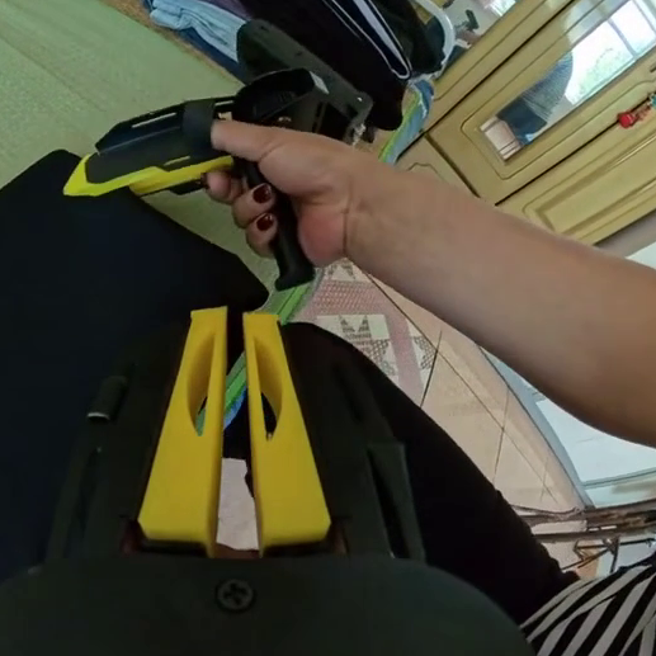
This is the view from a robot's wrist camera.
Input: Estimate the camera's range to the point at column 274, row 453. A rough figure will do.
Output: 8 cm
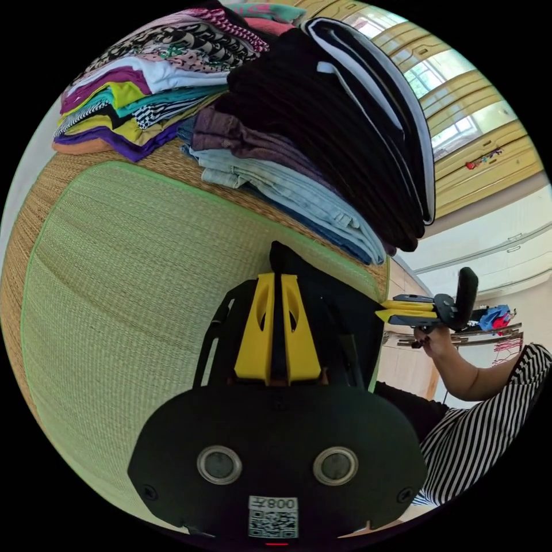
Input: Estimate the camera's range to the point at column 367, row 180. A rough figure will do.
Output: 19 cm
